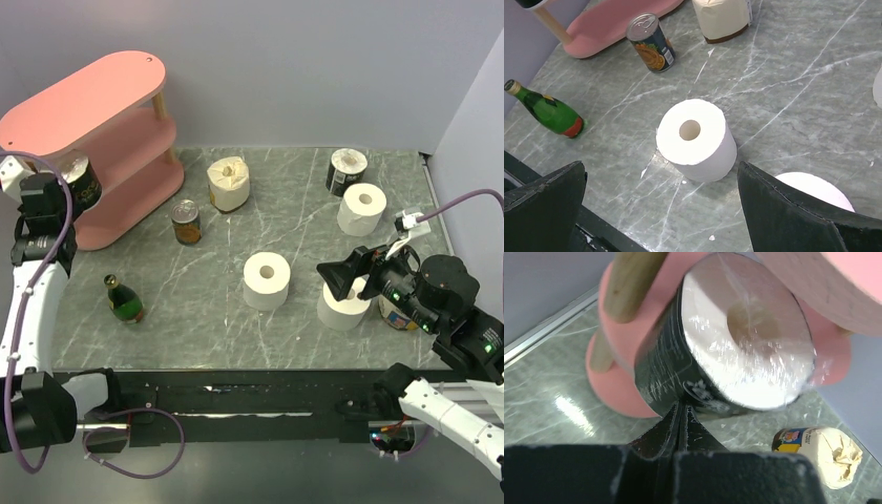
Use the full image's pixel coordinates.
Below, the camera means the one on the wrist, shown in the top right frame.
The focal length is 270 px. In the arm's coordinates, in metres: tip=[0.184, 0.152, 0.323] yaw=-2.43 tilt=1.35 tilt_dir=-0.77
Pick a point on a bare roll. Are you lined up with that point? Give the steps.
Bare roll: at (817, 185)
Where the gripper would land if lowered straight down: (744, 232)
Error right in the picture ≈ 0.104 m
Error up in the picture ≈ 0.037 m
Picture right, in the arm's axes = (cos(yaw), sin(yaw)) = (cos(-2.43), sin(-2.43)) = (-0.757, -0.653)
Picture up, in the arm's axes = (-sin(yaw), cos(yaw)) = (0.653, -0.757)
Move = error right × picture right + error up × picture up = 0.104 × (-0.757, -0.653) + 0.037 × (0.653, -0.757) = (-0.055, -0.096) m
New position = tip + move = (0.184, 0.152) + (-0.055, -0.096) = (0.129, 0.056) m
Length of the move = √((-0.055)² + (-0.096)²) = 0.111 m
Lined up (within 0.02 m)? 0.111 ≥ 0.02, so no
